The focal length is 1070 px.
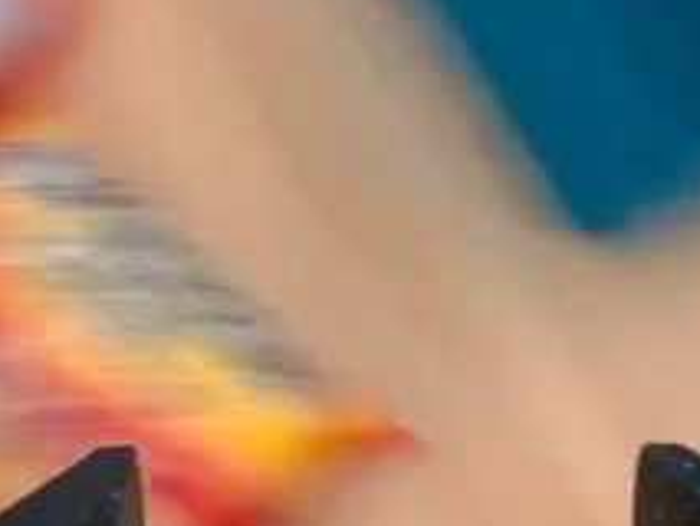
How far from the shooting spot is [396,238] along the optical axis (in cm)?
30.4

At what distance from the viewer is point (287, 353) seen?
0.279 m

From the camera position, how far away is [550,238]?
0.313 metres

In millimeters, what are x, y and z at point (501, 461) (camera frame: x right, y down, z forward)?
(40, 52, 280)

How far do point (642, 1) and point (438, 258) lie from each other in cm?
12.2

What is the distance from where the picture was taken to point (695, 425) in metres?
0.296

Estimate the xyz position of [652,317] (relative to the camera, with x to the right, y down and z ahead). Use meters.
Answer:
(0.086, 0.016, 0.308)

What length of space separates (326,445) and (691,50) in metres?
0.188

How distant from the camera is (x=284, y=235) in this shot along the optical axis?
0.977 ft

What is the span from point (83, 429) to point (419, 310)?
102 millimetres

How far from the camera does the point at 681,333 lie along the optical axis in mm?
307

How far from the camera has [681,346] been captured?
0.306 meters

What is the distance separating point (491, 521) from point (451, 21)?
0.154 m

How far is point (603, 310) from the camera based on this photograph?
0.306m

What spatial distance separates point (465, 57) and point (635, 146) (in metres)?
0.064

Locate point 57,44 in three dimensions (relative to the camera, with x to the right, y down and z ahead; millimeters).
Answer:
(-86, -64, 313)

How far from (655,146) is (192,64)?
0.135 m

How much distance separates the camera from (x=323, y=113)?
318 mm
